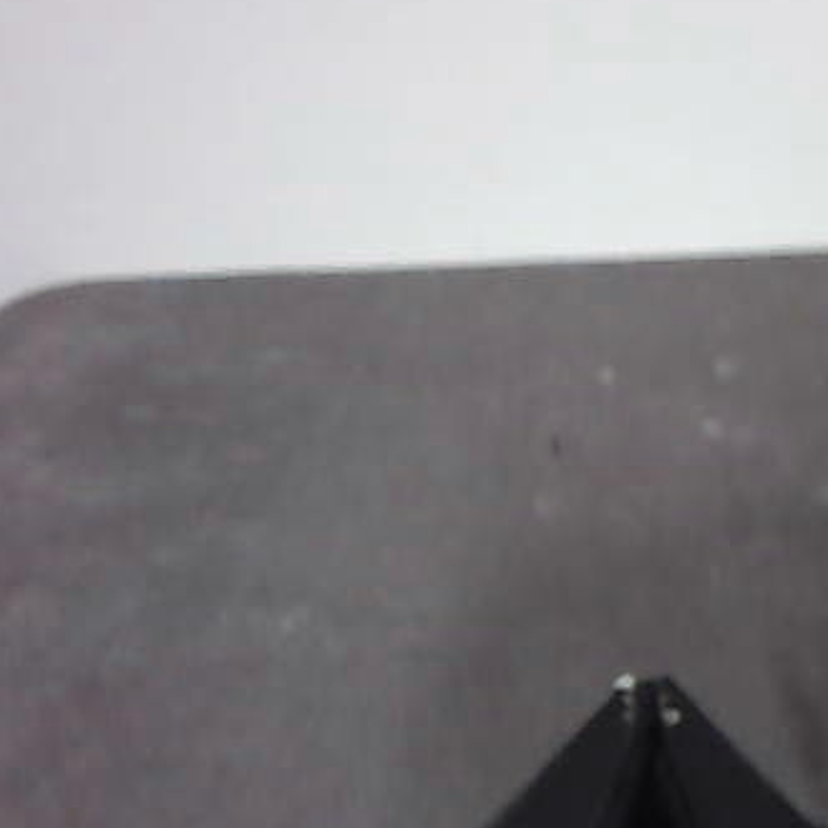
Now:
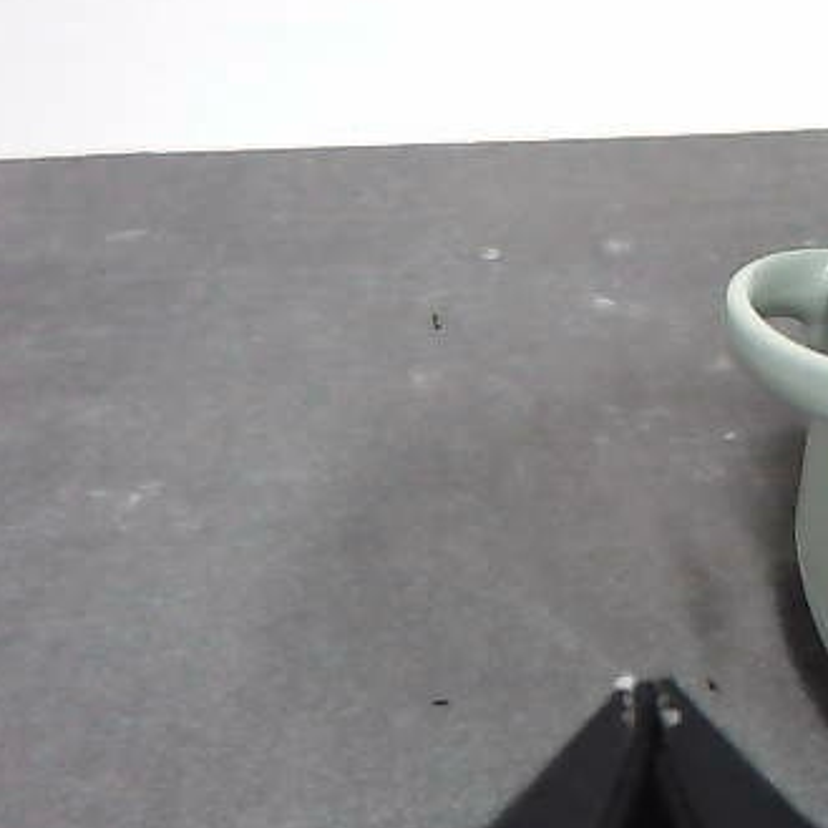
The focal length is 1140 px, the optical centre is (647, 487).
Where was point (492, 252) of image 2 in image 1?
[607, 375]
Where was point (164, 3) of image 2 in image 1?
[312, 136]
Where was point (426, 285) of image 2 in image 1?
[547, 408]
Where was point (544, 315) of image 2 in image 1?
[657, 442]
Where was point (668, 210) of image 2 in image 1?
[774, 331]
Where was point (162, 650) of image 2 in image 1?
[314, 777]
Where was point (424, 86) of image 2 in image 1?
[544, 208]
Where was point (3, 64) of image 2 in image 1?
[165, 189]
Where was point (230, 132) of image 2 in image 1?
[365, 250]
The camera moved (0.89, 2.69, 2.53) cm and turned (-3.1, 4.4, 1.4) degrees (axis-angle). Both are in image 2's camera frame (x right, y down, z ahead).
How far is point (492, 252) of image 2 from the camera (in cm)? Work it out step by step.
In image 1: (607, 375)
Lens distortion: small
Corrected for the turn = (607, 375) rotated by (3.1, -4.4, -1.4) degrees = (515, 314)
Disparity in y = 314 - 252 = 62 px
Pixels from centre = 314 - 487 = -173 px
Depth = (focal length × move down - pixels from centre × move ahead) / disparity = (1140 × 2.69 - (-173) × 2.53) / 62 = (3066.6 - (-437.69)) / 62 = 3504.29 / 62 = 56.5 cm
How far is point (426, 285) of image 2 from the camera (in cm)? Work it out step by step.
In image 1: (547, 408)
Lens distortion: small
Corrected for the turn = (547, 408) rotated by (3.1, -4.4, -1.4) degrees = (455, 348)
Disparity in y = 348 - 285 = 63 px
Pixels from centre = 348 - 487 = -139 px
Depth = (focal length × move down - pixels from centre × move ahead) / disparity = (1140 × 2.69 - (-139) × 2.53) / 63 = (3066.6 - (-351.67)) / 63 = 3418.27 / 63 = 54.3 cm
